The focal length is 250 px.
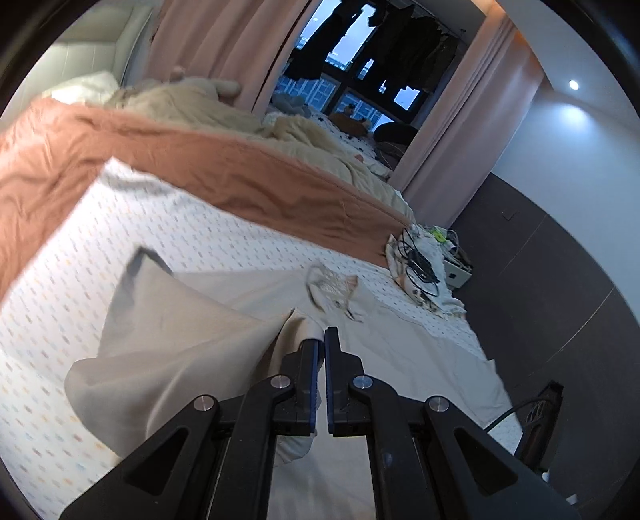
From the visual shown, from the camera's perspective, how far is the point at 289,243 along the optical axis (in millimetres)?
600

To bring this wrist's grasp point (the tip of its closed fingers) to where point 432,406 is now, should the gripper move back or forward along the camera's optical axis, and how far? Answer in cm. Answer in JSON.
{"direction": "back", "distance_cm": 7.0}

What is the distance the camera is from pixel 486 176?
1.467 meters

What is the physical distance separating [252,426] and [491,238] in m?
1.919

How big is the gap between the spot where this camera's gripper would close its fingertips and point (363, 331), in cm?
37.3

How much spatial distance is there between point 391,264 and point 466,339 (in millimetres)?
360

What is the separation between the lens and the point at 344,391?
0.238 ft

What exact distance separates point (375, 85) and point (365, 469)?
2.388 m

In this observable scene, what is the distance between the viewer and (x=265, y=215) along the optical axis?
2.032ft

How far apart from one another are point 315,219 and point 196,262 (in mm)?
383

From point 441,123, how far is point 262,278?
1388 millimetres

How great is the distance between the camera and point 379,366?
415mm

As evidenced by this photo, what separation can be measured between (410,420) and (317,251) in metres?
0.579

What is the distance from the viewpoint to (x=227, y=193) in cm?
55.3

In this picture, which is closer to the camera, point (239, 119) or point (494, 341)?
point (239, 119)

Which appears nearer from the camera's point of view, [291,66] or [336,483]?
[336,483]

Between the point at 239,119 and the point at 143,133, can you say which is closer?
the point at 143,133

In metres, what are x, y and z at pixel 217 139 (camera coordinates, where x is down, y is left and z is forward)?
(-0.348, 0.265, 0.546)

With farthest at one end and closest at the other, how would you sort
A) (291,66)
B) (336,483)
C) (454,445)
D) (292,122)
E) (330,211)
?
(291,66) > (292,122) > (330,211) > (336,483) > (454,445)

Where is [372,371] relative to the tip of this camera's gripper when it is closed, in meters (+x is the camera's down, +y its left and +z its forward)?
(0.138, -0.096, 0.269)

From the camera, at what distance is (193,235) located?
454 mm

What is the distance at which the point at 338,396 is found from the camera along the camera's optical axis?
0.233 ft

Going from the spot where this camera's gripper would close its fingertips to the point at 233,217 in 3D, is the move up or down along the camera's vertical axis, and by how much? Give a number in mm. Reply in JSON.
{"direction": "up", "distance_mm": 164}

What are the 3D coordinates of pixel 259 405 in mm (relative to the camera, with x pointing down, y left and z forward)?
(39, 17, 64)

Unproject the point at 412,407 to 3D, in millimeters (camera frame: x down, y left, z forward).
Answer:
(43, -30, 65)

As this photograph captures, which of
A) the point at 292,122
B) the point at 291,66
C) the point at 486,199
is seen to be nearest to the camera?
the point at 292,122

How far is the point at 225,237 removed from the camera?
1.638 feet
